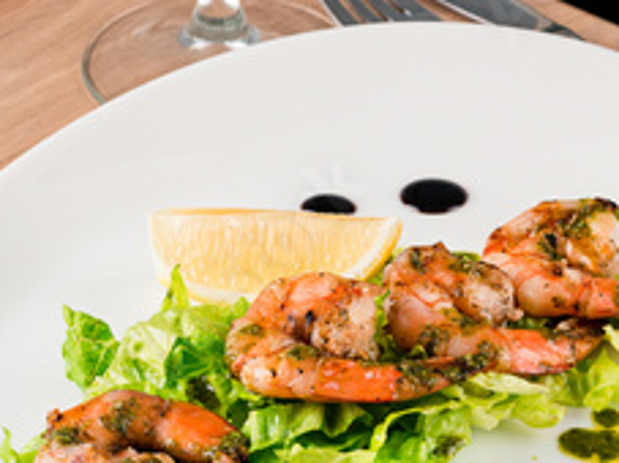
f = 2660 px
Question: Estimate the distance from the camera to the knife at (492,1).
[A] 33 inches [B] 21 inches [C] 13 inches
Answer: [A] 33 inches

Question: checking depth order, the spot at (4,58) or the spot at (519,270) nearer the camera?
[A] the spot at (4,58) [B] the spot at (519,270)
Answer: [B] the spot at (519,270)

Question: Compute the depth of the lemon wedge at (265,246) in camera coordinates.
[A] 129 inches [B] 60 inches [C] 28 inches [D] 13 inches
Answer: [C] 28 inches

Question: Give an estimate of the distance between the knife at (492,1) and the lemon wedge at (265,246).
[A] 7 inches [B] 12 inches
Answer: [A] 7 inches

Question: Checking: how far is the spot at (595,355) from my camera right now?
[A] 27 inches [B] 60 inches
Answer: [A] 27 inches

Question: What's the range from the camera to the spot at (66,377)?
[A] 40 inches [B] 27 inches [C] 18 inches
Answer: [B] 27 inches

